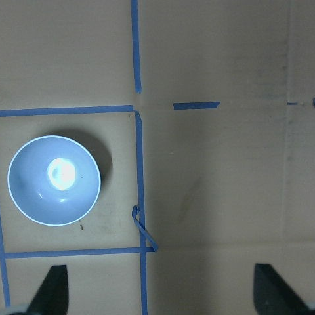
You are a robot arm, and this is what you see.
Q: lateral offset of the blue bowl at (53,180) from the end effector's fingertips.
Left by 6.0 in

What distance along the pointing axis separates the jaws from the blue bowl at (53,180)?
13.3 in

